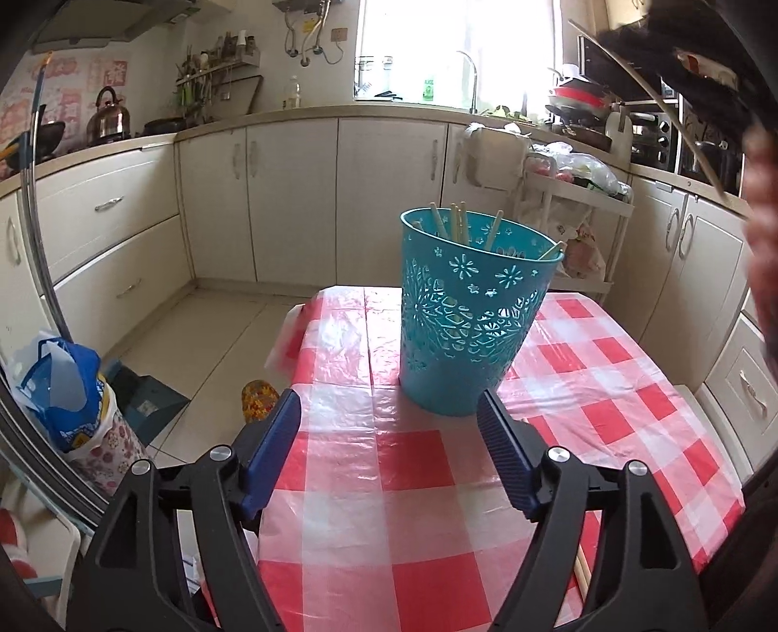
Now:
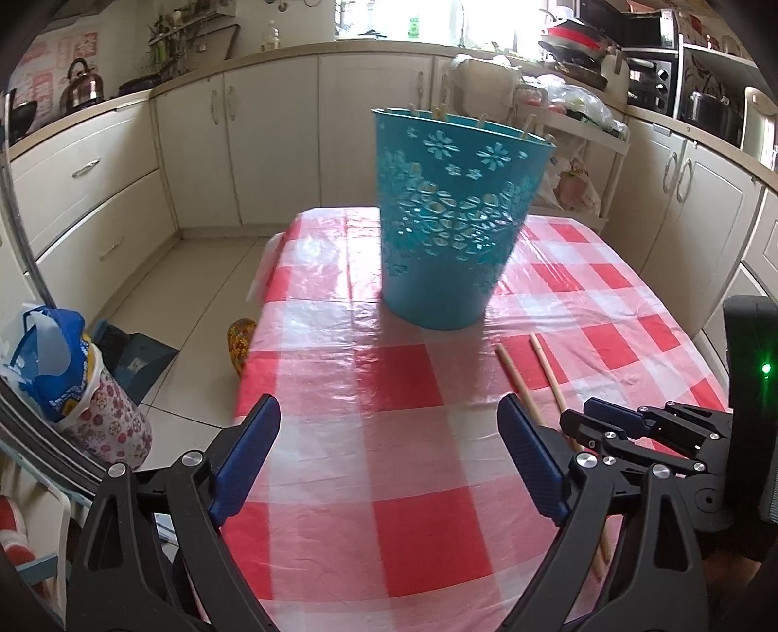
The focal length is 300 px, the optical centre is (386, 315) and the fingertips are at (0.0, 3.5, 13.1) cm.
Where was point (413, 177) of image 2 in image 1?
[437, 291]
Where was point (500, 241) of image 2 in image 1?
[510, 344]
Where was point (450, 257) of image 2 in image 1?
[465, 360]
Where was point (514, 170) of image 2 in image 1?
[526, 287]
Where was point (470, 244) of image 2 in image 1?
[483, 349]
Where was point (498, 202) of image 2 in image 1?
[510, 314]
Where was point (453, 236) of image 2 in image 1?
[469, 343]
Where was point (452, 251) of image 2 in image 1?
[468, 354]
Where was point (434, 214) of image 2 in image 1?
[453, 324]
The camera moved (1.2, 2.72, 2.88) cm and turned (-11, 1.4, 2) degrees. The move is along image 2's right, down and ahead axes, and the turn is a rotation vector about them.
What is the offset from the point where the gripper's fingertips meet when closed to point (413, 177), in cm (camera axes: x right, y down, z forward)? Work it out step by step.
In image 1: (437, 291)
Lens distortion: too large to triangulate
Depth by eye ~ 16.5 cm
Right of the camera ~ 1.6 cm
Down from the camera ~ -8.2 cm
From the fingertips = (right, down, depth) - fingertips = (1.6, -8.2, 16.5) - (0.0, 3.5, 13.1) = (1.6, -11.7, 3.4) cm
Between the fingers? no
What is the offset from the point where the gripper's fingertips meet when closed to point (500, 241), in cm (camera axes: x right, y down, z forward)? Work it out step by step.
In image 1: (510, 344)
Lens distortion: too large to triangulate
Depth by eye ~ 18.9 cm
Right of the camera ~ 7.7 cm
Down from the camera ~ -5.1 cm
From the fingertips = (right, down, depth) - fingertips = (7.7, -5.1, 18.9) - (0.0, 3.5, 13.1) = (7.7, -8.6, 5.8) cm
Between the fingers? no
